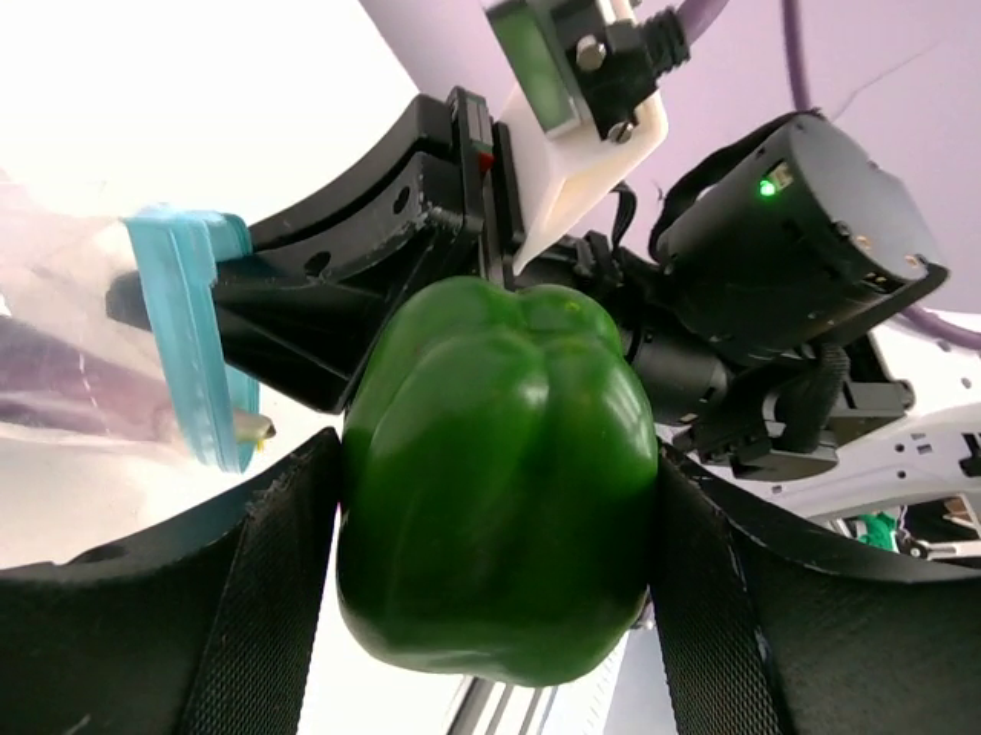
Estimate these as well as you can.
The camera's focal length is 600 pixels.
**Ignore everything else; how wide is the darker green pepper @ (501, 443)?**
6.3 centimeters

